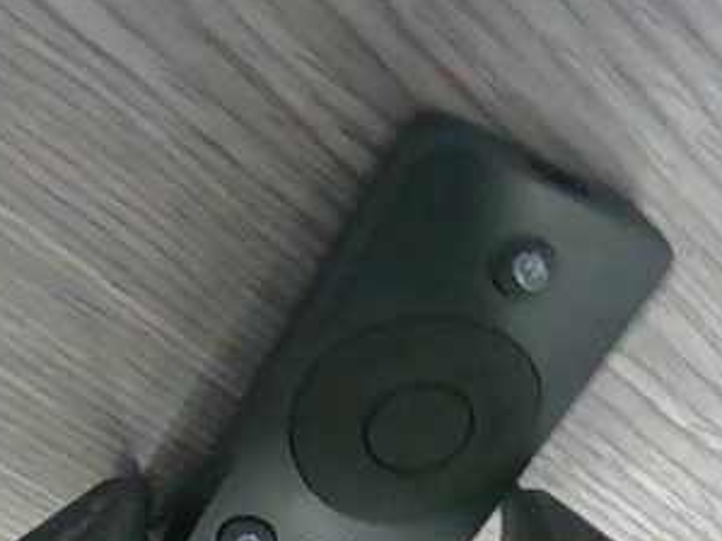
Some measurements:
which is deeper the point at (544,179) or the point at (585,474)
The point at (585,474)
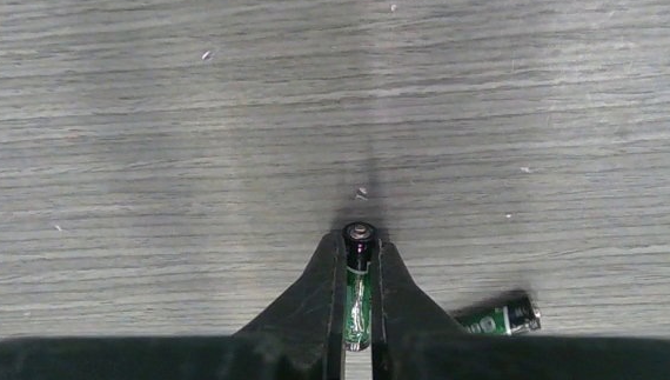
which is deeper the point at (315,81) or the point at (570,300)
The point at (570,300)
